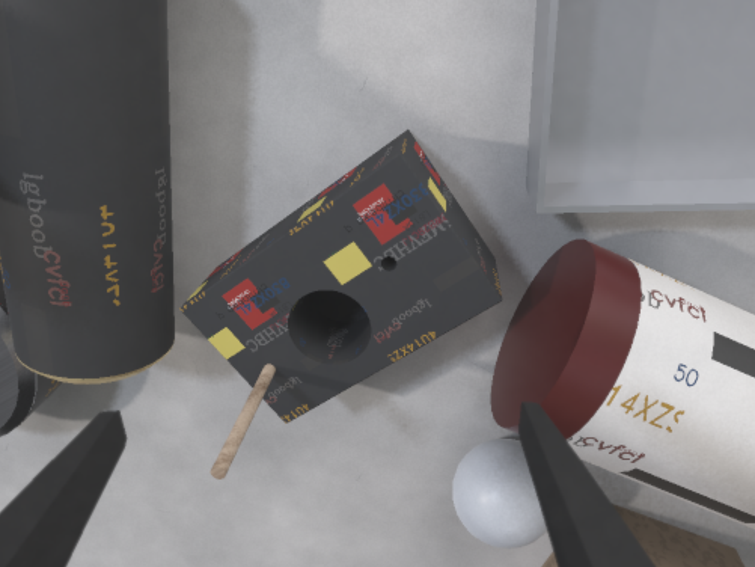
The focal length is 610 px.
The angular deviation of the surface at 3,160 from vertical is 72 degrees.
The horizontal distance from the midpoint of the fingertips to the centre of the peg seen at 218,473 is 6.2 cm.
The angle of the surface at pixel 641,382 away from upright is 71 degrees.
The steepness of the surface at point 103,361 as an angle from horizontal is 32 degrees.
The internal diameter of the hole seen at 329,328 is 2.8 cm.
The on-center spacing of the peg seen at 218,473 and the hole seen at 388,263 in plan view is 5.8 cm.
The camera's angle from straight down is 25 degrees.
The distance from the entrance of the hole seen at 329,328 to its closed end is 3.1 cm.
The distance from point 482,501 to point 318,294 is 10.0 cm.
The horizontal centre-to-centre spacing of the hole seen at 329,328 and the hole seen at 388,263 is 3.1 cm.
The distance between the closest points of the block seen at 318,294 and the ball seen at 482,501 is 6.0 cm.
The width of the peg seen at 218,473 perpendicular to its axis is 0.4 cm.
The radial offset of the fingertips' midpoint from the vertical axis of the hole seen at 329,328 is 3.5 cm.
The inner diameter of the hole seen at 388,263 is 0.5 cm.
